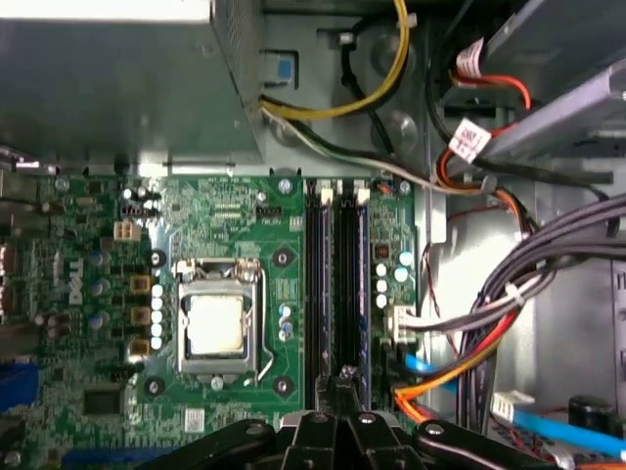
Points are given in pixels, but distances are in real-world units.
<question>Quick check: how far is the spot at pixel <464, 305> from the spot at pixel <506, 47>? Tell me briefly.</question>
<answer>It's about 15.3 cm.</answer>
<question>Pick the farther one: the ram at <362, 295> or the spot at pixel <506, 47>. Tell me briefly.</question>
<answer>That would be the ram at <362, 295>.</answer>
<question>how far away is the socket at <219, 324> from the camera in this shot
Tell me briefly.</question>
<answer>Maybe 22.4 cm.</answer>
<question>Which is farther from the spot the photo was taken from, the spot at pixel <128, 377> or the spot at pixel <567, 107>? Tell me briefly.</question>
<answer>The spot at pixel <128, 377>.</answer>
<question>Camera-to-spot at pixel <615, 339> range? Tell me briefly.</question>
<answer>Approximately 25.9 cm.</answer>
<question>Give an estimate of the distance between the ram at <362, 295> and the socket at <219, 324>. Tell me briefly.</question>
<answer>~8.4 cm</answer>
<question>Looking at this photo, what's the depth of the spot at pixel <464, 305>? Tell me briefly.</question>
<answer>Roughly 25.3 cm.</answer>
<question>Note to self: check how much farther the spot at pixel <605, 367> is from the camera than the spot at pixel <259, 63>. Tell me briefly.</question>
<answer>Approximately 5.1 cm.</answer>
